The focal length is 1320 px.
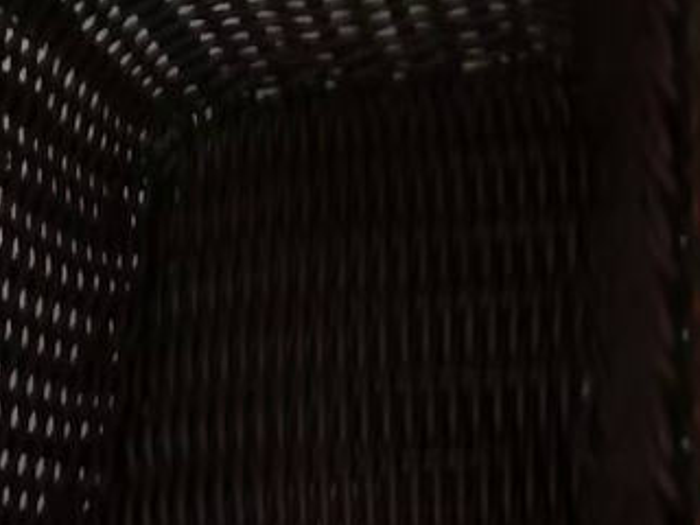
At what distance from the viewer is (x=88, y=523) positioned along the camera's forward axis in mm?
387

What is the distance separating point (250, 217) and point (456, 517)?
0.120m

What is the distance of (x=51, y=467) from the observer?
0.384 meters

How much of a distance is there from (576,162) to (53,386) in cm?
16.4

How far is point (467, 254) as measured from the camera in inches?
15.23

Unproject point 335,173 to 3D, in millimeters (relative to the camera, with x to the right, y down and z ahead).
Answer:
(-4, -28, 415)

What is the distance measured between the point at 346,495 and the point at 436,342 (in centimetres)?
4.9

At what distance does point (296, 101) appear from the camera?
0.432m

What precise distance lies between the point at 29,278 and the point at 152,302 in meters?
0.041

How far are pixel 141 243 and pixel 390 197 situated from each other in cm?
8.1

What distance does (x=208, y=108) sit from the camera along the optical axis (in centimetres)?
44.0

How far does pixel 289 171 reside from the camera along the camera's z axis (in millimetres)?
421

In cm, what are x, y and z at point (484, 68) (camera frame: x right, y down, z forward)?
(4.2, -6.1, 41.3)

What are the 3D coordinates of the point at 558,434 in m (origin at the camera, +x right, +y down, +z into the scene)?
(0.056, 0.046, 0.353)

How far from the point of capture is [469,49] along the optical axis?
0.410 meters

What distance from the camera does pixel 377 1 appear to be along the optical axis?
1.300ft

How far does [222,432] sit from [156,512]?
28 mm

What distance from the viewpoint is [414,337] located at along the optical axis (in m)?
0.381
